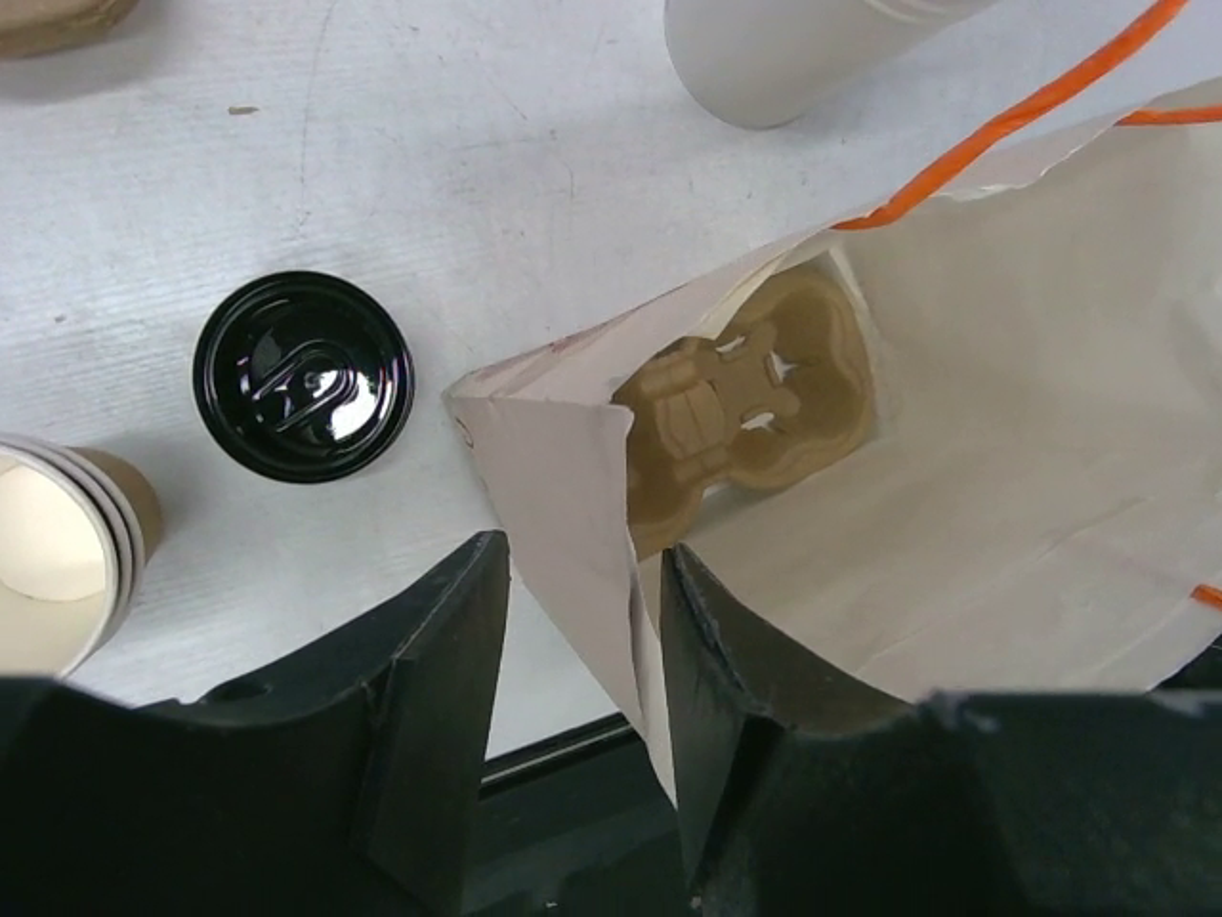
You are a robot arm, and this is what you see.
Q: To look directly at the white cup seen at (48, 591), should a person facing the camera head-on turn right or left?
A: Right.
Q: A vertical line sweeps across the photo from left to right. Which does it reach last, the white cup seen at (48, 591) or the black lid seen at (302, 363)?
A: The black lid.
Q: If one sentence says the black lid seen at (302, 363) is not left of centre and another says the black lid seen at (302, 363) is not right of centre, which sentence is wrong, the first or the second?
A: The first.
